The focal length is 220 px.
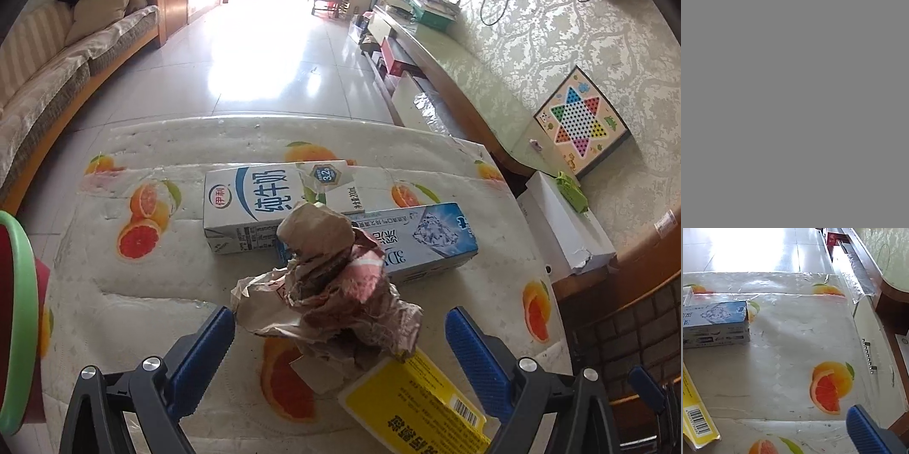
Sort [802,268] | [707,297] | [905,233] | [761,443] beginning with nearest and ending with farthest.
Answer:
[761,443] < [707,297] < [905,233] < [802,268]

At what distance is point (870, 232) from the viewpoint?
32.12 inches

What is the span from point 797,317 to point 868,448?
25.8 centimetres

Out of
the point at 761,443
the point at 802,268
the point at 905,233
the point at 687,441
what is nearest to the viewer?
the point at 687,441

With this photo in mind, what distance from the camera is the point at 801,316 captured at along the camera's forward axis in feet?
1.098

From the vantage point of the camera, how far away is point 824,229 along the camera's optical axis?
1.511m

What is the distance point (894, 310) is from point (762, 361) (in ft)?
1.710

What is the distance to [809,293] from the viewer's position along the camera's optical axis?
37.8 cm

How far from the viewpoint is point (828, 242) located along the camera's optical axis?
1.134 metres

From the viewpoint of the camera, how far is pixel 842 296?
38.0 cm

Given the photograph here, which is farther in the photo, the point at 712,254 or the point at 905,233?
the point at 712,254

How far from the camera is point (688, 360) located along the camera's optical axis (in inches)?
10.20

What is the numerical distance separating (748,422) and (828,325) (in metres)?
0.179

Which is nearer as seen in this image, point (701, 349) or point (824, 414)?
point (824, 414)

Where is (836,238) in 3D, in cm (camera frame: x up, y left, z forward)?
(53.6, -22.9, 109.5)

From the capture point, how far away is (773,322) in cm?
32.0

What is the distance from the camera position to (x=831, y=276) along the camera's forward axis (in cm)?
43.0

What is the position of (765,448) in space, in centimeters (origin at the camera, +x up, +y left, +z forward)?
(-10.3, 2.6, 19.7)

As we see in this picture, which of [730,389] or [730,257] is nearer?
[730,389]

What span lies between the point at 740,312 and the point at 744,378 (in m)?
0.083

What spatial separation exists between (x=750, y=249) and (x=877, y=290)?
44.86 inches

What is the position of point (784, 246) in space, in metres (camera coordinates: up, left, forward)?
(0.694, 0.066, 1.556)

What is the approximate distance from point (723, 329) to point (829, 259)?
1.208 m
